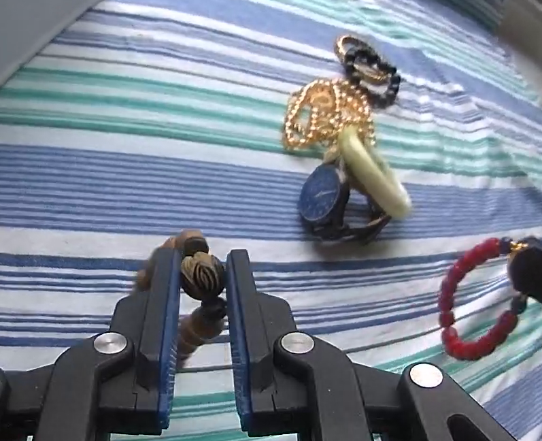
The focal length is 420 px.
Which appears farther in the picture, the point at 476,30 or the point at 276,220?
the point at 476,30

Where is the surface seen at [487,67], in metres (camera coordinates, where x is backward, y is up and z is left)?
(-0.628, 0.244, -0.389)

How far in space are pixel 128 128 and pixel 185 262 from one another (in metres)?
0.155

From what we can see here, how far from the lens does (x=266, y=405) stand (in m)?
0.073

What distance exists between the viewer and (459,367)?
286 mm

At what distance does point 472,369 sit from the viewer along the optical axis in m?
0.293

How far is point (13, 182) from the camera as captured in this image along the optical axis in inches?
7.59

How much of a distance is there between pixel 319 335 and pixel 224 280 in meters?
0.144

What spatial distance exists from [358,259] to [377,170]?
6.2 centimetres

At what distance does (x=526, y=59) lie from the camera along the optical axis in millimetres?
856

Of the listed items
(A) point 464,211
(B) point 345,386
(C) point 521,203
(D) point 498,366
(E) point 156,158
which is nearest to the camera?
(B) point 345,386

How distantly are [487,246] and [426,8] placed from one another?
1.926ft

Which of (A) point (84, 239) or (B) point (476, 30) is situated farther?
(B) point (476, 30)

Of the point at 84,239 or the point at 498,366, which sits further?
the point at 498,366

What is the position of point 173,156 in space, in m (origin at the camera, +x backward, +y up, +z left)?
(-0.252, 0.039, 0.060)

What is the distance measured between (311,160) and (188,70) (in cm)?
11.4

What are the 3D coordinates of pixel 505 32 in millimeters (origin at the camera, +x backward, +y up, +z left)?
(-819, 411, -584)

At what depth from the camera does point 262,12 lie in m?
0.376

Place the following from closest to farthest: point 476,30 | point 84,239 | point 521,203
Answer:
point 84,239, point 521,203, point 476,30

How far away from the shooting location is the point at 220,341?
21.5 cm

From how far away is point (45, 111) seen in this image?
0.220m

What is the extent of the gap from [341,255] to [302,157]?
0.255 ft

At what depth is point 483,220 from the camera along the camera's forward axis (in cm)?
39.0
